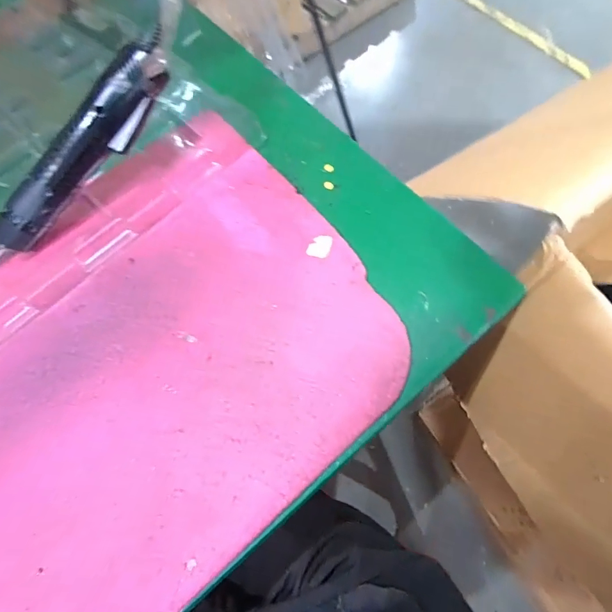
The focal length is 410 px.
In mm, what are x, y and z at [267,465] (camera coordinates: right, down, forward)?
(-26, 114, 298)

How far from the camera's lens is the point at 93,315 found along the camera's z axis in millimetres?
355

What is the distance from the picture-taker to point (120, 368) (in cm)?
33.5

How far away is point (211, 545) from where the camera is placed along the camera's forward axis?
0.282m

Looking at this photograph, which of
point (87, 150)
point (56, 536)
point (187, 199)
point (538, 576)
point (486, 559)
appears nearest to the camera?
point (56, 536)

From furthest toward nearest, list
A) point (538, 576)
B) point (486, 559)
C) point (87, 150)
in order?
point (486, 559), point (538, 576), point (87, 150)

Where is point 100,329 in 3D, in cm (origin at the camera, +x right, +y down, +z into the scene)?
(-16.8, 1.9, 35.0)

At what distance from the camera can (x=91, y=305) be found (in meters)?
0.358

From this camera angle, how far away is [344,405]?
31.0cm

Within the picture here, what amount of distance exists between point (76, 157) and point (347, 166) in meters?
0.233

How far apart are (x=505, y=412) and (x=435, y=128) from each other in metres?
1.262

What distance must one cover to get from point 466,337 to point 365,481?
2.561 feet

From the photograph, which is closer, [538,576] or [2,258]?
[2,258]

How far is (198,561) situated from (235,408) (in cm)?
10.0

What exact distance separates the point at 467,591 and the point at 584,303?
0.843 meters

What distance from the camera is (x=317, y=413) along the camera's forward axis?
0.309 metres

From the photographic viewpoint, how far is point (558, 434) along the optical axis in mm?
373

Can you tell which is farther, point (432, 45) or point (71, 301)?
point (432, 45)

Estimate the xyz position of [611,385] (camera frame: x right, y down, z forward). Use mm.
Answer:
(228, 60, 298)

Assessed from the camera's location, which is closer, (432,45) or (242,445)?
(242,445)

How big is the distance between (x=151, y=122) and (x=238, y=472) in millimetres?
329

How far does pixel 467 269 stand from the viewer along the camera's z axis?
0.345 meters

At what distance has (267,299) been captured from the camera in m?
0.346
